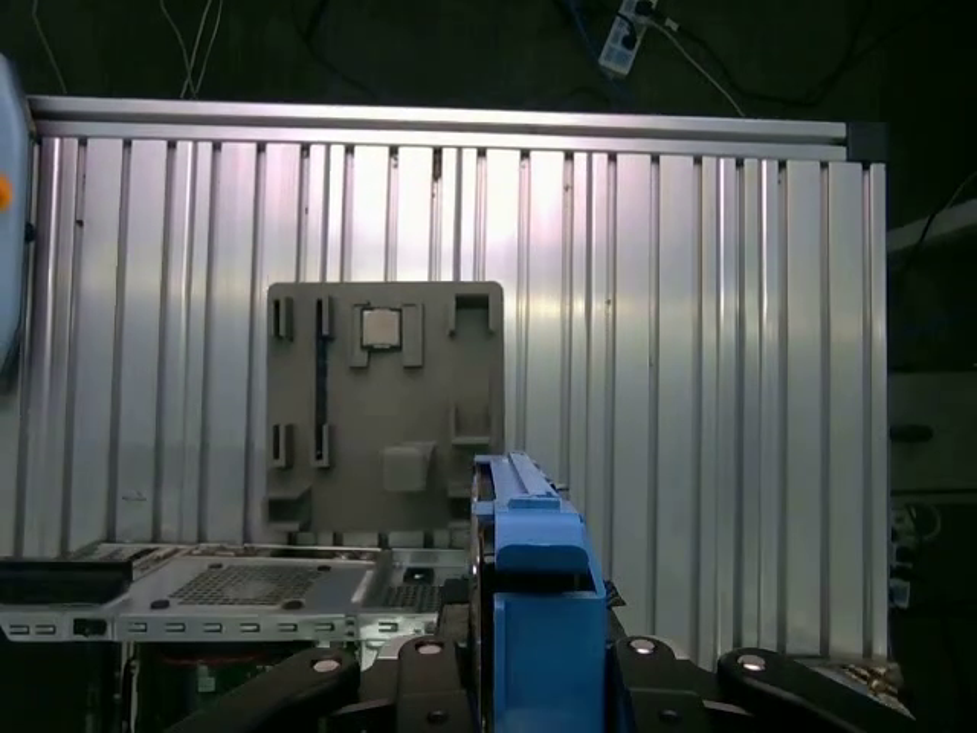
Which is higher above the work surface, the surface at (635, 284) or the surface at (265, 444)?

surface at (265, 444)

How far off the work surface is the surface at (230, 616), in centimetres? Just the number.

17.3

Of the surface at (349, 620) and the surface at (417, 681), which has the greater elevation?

surface at (417, 681)

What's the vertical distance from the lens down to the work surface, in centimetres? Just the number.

54.0

